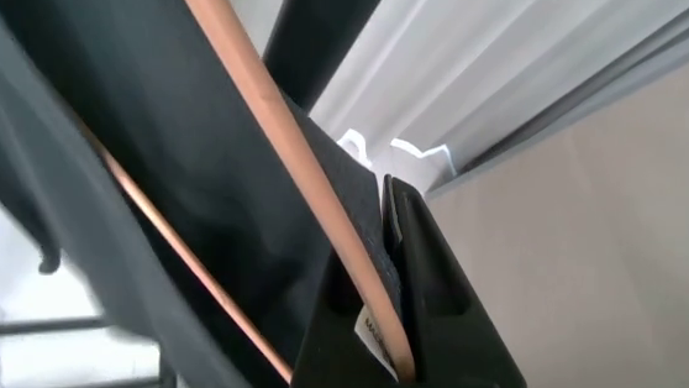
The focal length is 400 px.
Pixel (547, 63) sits 1.102 meters from the camera.
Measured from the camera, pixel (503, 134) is 1.319 meters away.
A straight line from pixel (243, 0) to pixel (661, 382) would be 1.168 meters long.
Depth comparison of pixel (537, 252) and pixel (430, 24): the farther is pixel (537, 252).
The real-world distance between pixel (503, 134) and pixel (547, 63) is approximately 0.274 meters.
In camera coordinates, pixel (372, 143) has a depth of 1.360 meters.
